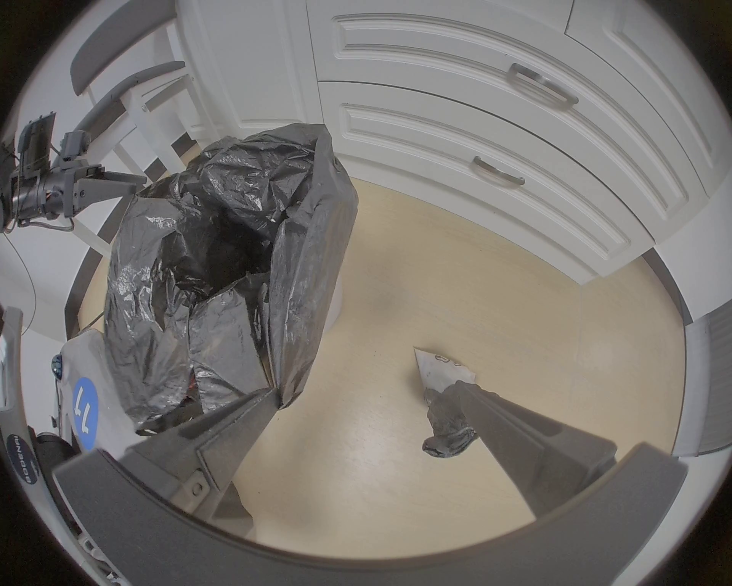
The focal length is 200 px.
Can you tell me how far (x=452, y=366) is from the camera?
299mm

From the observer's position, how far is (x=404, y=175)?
431 mm

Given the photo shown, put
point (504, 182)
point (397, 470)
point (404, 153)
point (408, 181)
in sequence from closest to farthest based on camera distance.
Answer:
point (397, 470), point (504, 182), point (404, 153), point (408, 181)

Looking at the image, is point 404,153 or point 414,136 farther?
point 404,153

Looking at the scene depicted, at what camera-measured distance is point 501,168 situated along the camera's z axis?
291 millimetres

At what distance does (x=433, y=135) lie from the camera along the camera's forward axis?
304mm

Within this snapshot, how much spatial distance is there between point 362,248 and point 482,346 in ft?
1.070

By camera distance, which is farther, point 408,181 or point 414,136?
point 408,181

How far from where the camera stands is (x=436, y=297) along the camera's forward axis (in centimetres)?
38.9

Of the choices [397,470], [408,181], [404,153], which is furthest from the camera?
[408,181]

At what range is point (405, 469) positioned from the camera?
27.8cm

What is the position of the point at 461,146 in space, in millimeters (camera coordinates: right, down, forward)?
(181, -279, 297)

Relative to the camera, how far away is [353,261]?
0.420m

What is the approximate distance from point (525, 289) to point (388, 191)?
1.411 feet

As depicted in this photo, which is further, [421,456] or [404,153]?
[404,153]

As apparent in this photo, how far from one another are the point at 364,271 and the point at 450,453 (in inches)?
13.41

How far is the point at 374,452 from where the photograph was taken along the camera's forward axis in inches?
11.38

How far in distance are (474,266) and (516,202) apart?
16.9 cm

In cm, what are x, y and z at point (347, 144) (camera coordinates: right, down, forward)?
(-4.6, -36.4, 40.7)

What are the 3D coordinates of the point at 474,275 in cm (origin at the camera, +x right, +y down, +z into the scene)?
(24.1, -4.0, 40.4)

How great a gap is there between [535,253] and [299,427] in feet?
2.201

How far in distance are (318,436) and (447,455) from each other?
23.6 centimetres

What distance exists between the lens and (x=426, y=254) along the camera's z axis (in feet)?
1.392
